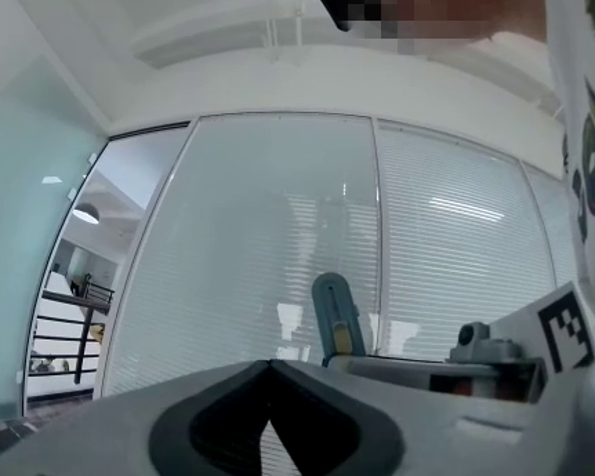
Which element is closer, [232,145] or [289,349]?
[289,349]

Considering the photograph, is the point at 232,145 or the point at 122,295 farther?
the point at 232,145

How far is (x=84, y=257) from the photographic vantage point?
2383 mm

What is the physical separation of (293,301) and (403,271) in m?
0.464

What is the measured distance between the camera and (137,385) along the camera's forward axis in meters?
0.582

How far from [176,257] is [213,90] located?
1.380 metres

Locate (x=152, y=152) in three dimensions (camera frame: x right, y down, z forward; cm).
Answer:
(-119.6, -76.5, 146.5)

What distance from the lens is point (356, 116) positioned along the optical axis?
1.205m

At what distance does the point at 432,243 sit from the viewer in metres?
0.859

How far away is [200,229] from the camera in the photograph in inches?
35.10

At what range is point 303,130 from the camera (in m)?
1.156

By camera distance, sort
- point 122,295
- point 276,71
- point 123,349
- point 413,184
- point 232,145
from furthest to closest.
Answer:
1. point 276,71
2. point 232,145
3. point 413,184
4. point 122,295
5. point 123,349

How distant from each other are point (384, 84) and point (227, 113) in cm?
115.4

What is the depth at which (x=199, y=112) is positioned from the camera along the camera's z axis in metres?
1.259

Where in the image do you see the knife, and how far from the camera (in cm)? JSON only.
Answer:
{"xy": [336, 318], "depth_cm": 13.9}

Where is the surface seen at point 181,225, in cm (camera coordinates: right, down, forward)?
(-55.2, -7.0, 90.4)

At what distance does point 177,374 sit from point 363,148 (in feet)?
4.568

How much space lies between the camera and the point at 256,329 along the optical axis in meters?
0.713
